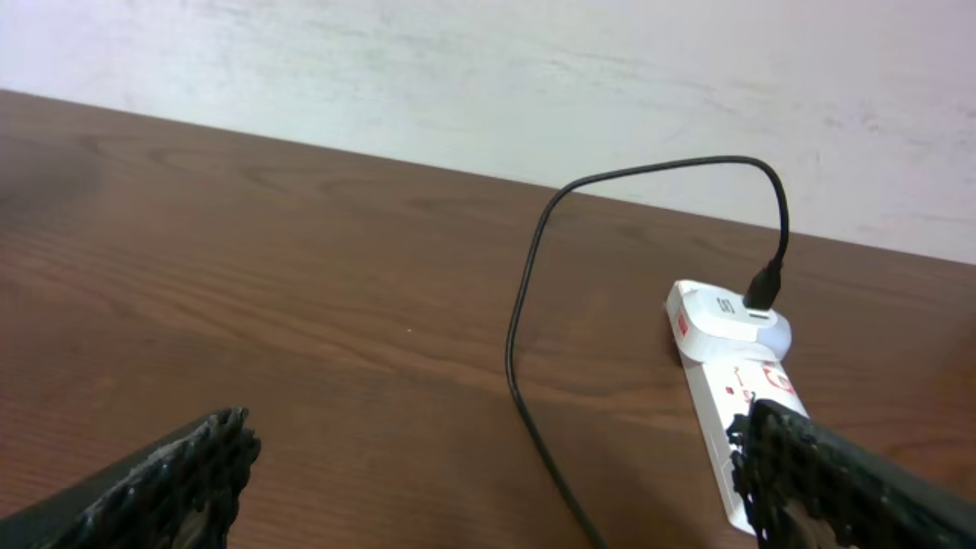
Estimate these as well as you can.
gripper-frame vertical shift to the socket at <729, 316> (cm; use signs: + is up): -8.9
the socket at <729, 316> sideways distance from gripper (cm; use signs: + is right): +15.9
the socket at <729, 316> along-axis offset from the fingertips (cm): 20.9
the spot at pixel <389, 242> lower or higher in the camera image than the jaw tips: higher
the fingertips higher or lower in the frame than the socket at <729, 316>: lower
